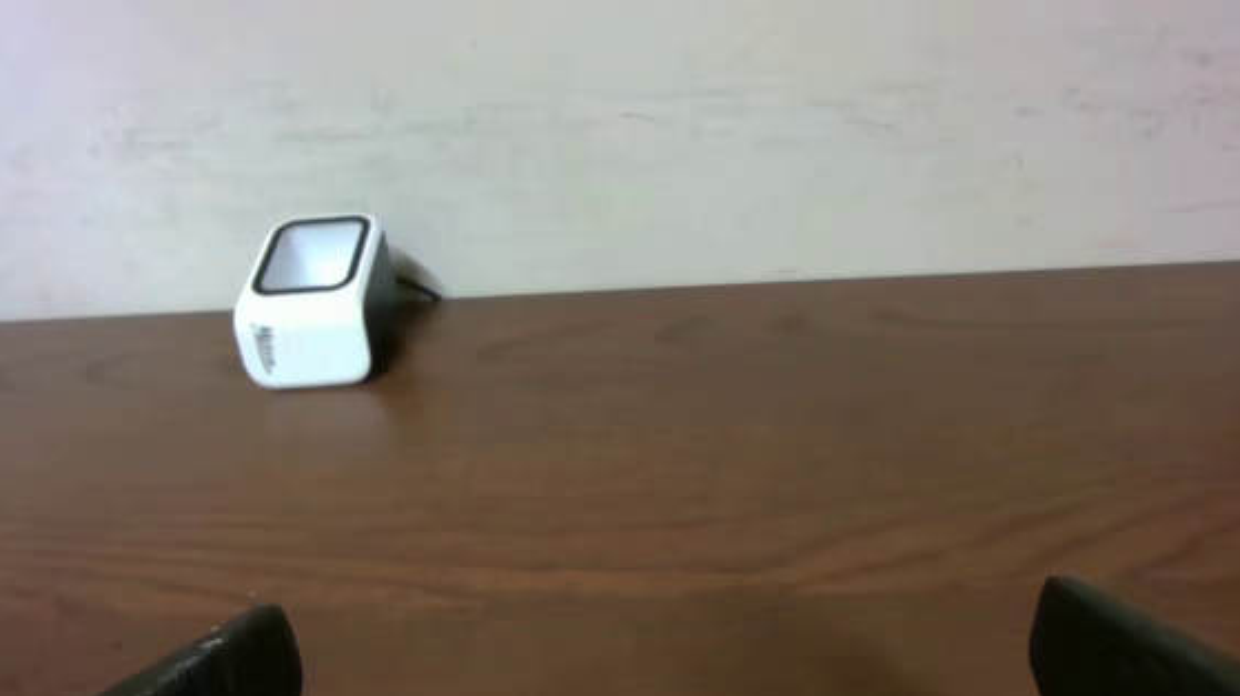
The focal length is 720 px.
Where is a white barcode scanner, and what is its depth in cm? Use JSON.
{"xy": [316, 306], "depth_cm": 47.2}
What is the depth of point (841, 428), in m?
0.425
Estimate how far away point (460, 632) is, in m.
0.309
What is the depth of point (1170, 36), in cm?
51.2
